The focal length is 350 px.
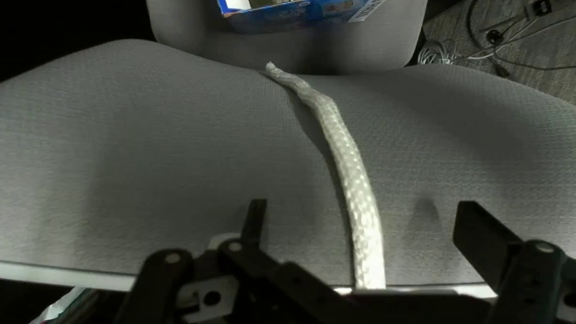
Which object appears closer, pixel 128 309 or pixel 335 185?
pixel 128 309

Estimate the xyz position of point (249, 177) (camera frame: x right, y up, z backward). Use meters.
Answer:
(-0.020, -0.008, -0.182)

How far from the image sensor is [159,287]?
9.4cm

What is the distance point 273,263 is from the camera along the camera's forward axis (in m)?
0.102

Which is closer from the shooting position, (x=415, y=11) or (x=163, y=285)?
(x=163, y=285)

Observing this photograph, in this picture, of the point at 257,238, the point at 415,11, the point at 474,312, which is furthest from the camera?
the point at 415,11

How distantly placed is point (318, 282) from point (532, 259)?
67 millimetres

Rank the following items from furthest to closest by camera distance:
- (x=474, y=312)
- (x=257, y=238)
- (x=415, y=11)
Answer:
(x=415, y=11) → (x=257, y=238) → (x=474, y=312)

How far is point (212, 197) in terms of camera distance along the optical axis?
0.172m

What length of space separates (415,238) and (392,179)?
33 millimetres

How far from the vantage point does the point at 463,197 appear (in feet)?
0.575

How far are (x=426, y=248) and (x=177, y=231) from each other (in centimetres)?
11.5

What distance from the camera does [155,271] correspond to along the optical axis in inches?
3.98

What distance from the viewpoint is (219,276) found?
11.1 centimetres

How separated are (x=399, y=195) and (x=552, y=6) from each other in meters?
0.510

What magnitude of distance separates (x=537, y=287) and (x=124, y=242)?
152 mm

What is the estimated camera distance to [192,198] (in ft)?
0.562

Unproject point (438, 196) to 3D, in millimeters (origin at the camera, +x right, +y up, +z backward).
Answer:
(76, -17, -176)

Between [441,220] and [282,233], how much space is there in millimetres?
78

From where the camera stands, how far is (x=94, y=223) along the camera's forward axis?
16.1cm

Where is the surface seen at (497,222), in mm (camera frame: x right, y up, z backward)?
(79, -23, -131)

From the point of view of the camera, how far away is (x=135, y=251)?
155mm
